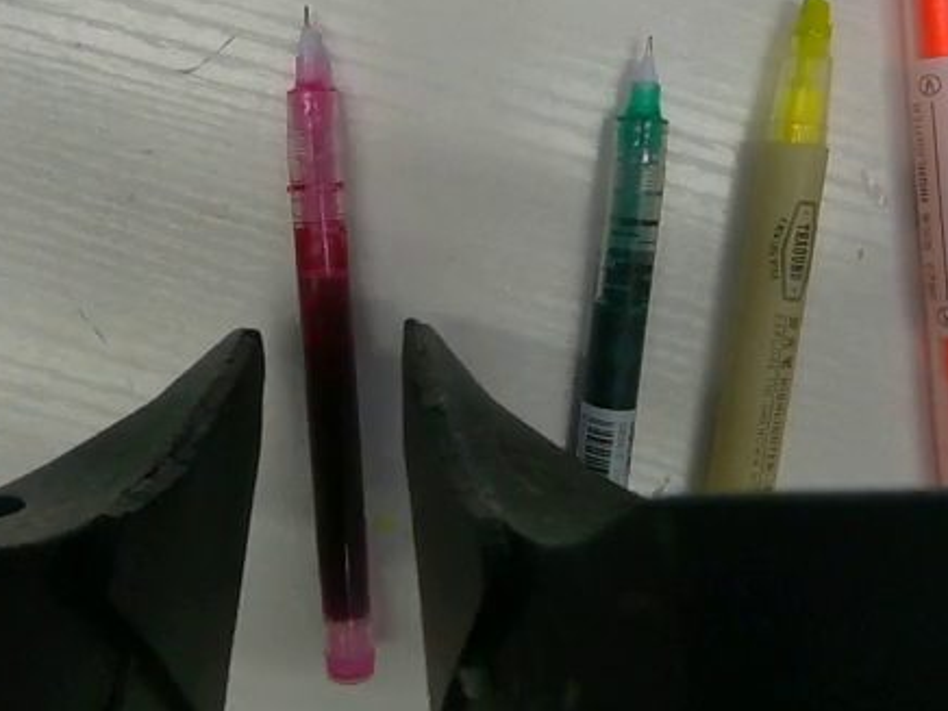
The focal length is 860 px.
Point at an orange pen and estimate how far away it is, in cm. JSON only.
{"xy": [944, 94], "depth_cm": 14.5}
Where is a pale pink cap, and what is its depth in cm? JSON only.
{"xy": [348, 638], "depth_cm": 15.9}
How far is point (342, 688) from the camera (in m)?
0.166
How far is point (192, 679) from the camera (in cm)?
8.3
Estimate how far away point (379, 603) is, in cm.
16.4
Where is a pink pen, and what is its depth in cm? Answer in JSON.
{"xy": [316, 155], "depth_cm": 15.3}
